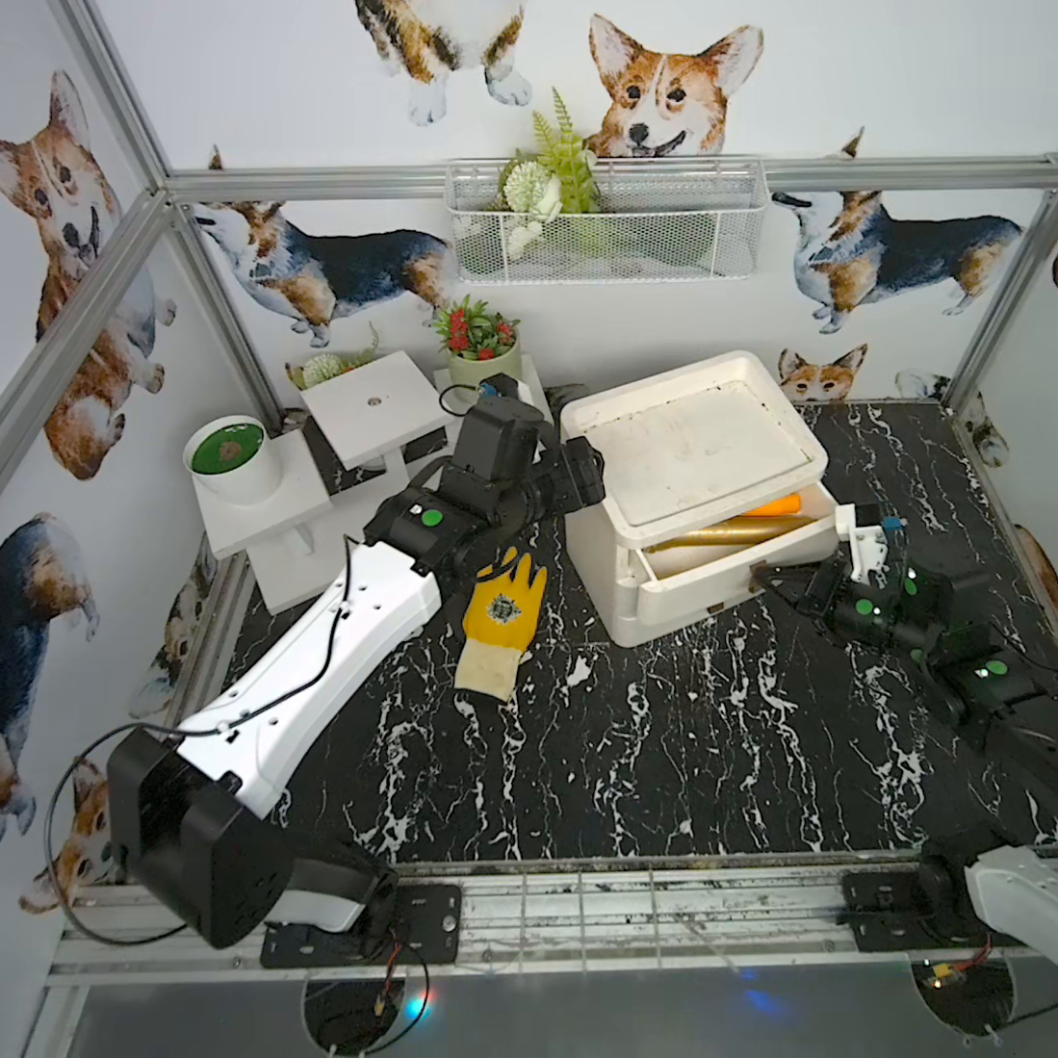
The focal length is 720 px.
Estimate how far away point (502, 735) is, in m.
0.886
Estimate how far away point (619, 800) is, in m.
0.836
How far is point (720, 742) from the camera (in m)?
0.877
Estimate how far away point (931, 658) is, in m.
0.628
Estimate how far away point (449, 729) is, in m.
0.893
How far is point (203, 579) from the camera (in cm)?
105.1
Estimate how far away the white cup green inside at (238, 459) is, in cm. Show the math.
Edge pixels: (208, 489), (268, 429)
True size: about 9.8 cm
Size in pixels = sqrt((268 - 208)^2 + (489 - 429)^2) = 85 px
Depth = focal length * true size / size in pixels = 720 * 9.8 / 85 = 83.0 cm
